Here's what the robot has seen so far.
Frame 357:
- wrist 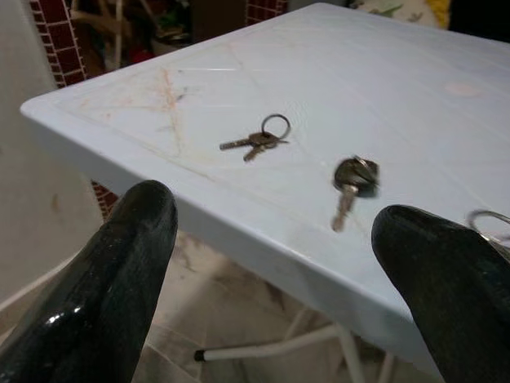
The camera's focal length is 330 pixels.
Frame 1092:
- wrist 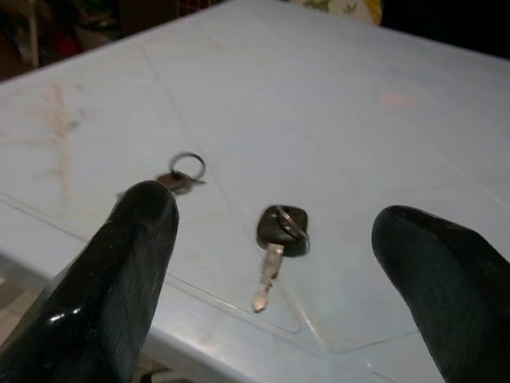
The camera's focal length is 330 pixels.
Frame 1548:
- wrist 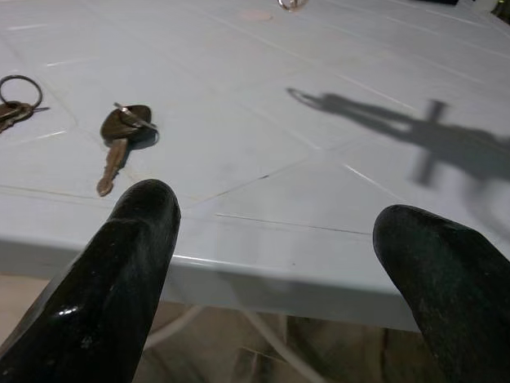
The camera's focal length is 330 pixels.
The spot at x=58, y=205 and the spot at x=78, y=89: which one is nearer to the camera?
the spot at x=58, y=205
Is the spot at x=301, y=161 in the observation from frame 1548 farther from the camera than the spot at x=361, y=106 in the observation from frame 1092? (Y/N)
N
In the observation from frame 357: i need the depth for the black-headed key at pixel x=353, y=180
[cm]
26 centimeters
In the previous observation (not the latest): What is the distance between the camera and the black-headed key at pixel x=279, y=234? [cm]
22 centimeters
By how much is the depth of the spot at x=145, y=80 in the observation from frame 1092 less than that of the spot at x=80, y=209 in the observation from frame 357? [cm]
54 centimeters
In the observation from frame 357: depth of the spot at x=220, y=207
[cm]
24 centimeters
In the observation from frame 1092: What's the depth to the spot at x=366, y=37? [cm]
80 centimeters
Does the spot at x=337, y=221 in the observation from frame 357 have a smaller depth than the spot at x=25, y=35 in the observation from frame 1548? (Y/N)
Y
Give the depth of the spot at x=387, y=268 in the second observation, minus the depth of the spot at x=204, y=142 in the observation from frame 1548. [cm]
-13 centimeters
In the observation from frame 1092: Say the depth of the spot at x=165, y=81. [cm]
40 centimeters
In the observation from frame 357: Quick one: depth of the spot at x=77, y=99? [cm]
36 centimeters
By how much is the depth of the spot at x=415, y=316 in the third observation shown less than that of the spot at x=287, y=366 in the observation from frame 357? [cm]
77 centimeters
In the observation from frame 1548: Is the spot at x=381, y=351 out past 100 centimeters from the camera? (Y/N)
N
